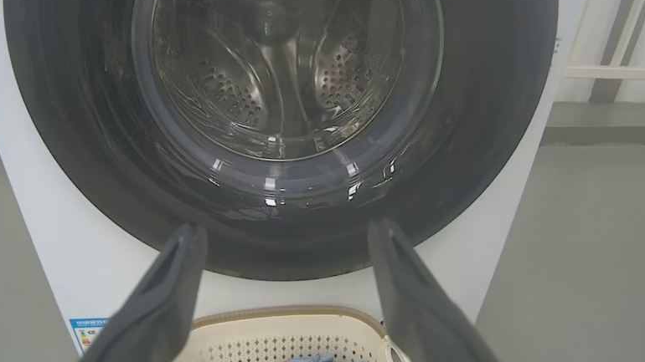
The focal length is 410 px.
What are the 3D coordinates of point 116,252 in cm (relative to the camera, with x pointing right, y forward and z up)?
(-23.2, 46.0, -8.2)

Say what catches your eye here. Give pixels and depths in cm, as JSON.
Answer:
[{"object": "washing machine door", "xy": [499, 35], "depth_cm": 37.0}, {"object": "steel drum", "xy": [283, 58], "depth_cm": 43.0}]

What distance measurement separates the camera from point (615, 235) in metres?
0.954

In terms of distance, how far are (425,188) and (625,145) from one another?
50.22 inches

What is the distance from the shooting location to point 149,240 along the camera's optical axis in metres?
0.424

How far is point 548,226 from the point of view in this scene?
0.966 m

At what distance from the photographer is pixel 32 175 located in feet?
1.300

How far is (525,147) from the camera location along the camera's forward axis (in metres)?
0.483

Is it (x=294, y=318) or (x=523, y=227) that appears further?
(x=523, y=227)

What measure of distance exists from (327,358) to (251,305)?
0.374ft

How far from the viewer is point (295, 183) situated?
0.478 meters

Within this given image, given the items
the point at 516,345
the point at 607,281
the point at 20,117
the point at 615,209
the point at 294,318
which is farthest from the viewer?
the point at 615,209

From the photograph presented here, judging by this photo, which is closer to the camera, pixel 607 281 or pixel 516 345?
pixel 516 345

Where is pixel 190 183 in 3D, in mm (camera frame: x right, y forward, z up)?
(-136, 423, -3)

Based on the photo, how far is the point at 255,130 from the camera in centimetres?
46.1

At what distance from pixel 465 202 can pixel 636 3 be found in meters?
1.292

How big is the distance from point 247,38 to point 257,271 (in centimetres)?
25.3

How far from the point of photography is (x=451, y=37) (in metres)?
0.380
